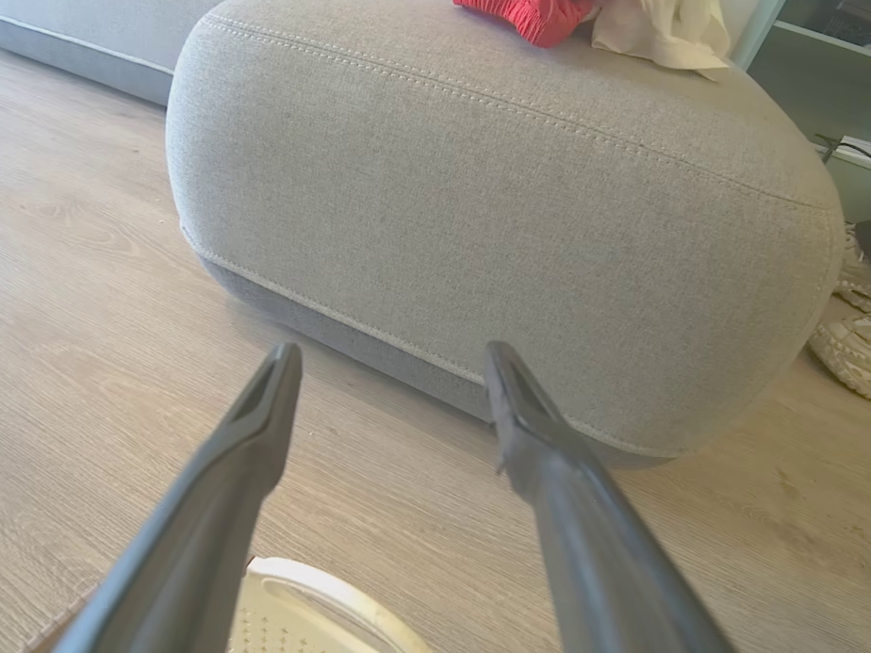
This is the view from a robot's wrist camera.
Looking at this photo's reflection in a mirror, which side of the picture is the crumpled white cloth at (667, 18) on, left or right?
Left

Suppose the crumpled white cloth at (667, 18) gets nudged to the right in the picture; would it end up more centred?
No

